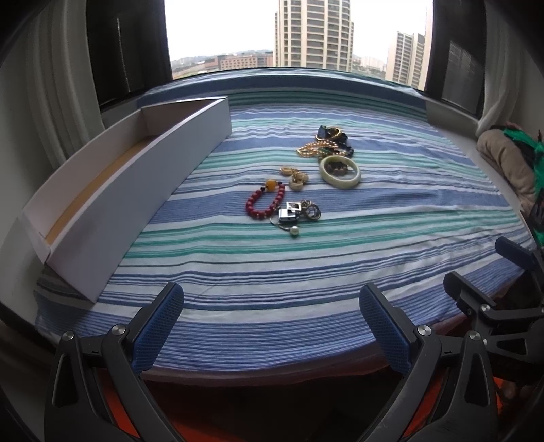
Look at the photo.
camera-to-long white box at (135,190) distance (metres) = 0.249
the striped cloth at (340,272) camera depth (metres) = 0.231
distance between the long white box at (135,190) and the gold earrings at (294,177) (metres) = 0.254
the gold earrings at (294,177) depth (metres) = 0.349
lens-to-single pearl at (294,232) distance (metres) = 0.270
which nearer the spot at pixel (293,48) vs the spot at pixel (176,298) = spot at pixel (176,298)
